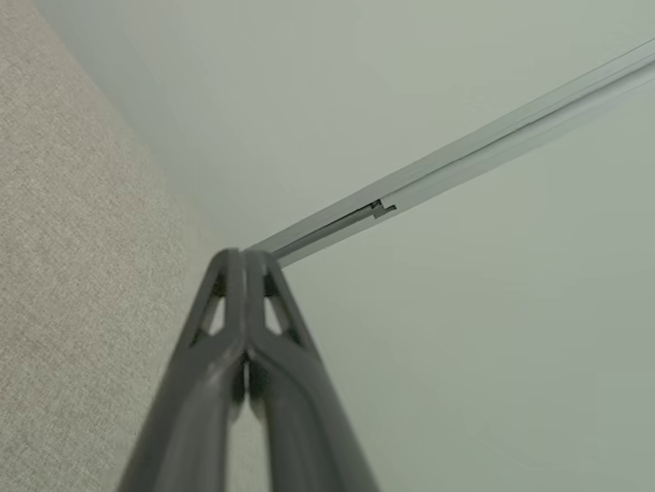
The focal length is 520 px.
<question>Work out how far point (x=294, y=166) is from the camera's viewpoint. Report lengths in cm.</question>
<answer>73.6 cm</answer>
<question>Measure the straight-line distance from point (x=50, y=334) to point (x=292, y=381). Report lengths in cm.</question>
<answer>18.7 cm</answer>
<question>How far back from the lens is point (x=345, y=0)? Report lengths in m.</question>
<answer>0.626 m</answer>
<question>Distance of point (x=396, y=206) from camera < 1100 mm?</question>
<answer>yes</answer>
